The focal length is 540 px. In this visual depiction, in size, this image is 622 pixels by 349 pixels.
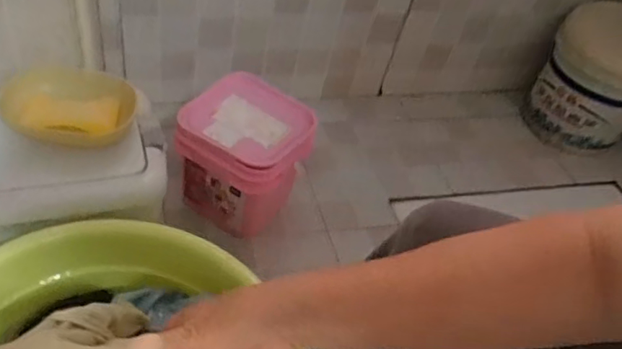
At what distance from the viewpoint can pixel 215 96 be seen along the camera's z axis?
897mm

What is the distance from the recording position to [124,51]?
1052 millimetres

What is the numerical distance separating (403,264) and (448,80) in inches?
40.16

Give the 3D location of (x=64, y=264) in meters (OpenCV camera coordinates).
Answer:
(-0.258, 0.094, 0.524)

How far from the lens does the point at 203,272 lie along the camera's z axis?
21.85 inches

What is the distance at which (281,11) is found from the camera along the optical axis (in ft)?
3.573

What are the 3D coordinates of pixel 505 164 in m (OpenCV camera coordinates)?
(0.409, -0.017, 1.235)

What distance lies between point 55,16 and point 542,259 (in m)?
0.562

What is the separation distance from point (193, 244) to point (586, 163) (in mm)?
1012

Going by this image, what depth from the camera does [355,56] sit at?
1216mm

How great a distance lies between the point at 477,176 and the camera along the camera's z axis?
119.4cm

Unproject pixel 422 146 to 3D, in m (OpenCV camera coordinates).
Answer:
(0.236, -0.059, 1.234)

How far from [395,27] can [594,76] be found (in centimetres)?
38.4

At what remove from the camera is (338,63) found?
1215 millimetres

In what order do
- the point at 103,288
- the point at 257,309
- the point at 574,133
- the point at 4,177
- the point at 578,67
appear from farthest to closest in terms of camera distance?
the point at 574,133, the point at 578,67, the point at 103,288, the point at 4,177, the point at 257,309

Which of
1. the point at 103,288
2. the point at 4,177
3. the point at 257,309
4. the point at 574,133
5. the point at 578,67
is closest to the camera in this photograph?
the point at 257,309

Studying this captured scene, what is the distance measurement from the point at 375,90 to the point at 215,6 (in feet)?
1.377

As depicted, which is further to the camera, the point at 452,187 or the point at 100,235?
the point at 452,187

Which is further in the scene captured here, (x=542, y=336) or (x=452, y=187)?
(x=452, y=187)

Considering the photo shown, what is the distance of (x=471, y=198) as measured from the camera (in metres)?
1.167

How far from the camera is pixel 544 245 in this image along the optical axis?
356 mm

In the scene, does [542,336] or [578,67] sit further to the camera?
[578,67]

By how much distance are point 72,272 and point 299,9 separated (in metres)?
0.743
